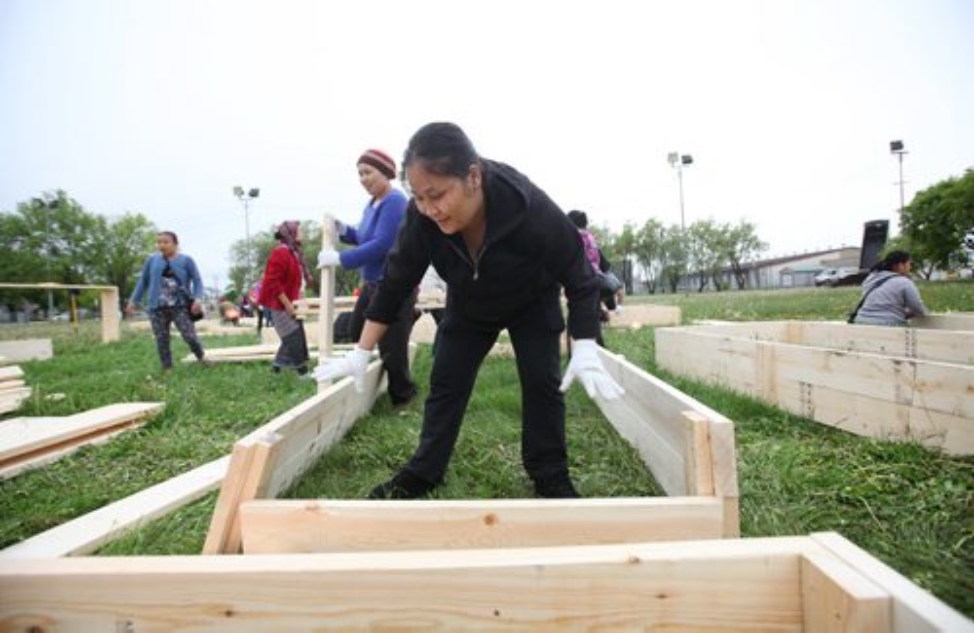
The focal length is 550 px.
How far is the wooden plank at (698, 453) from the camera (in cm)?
162.6
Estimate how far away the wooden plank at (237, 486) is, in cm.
161.2
